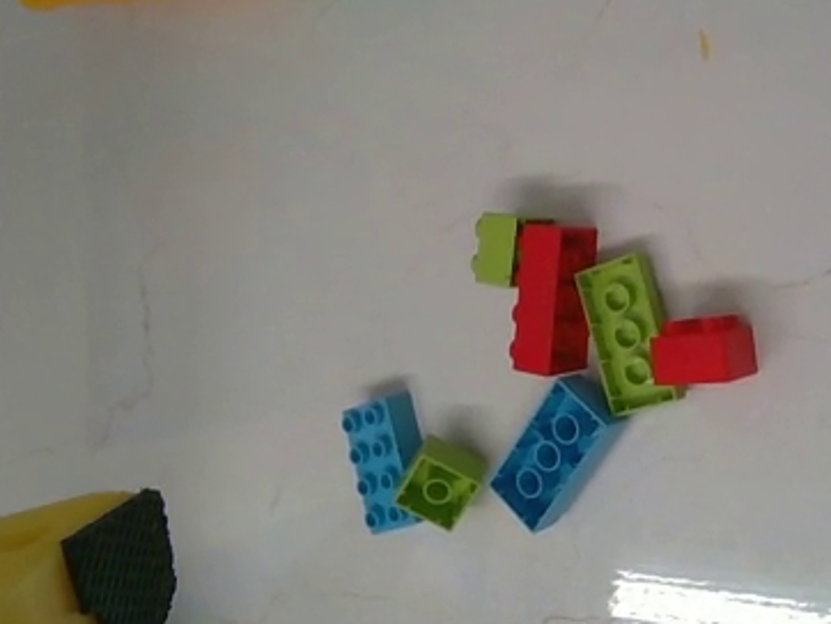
In standard image coordinates, is the x value of the red lego located at column 703, row 349 greater than half the image width?
yes
After turning the image a quarter turn counterclockwise, would the red lego located at column 703, row 349 sit above or below the blue brick located at column 561, row 448?
above
Trimming the image from the top edge downward, which of the red lego located at column 703, row 349 or the blue brick located at column 561, row 448 stays visible longer?
the blue brick
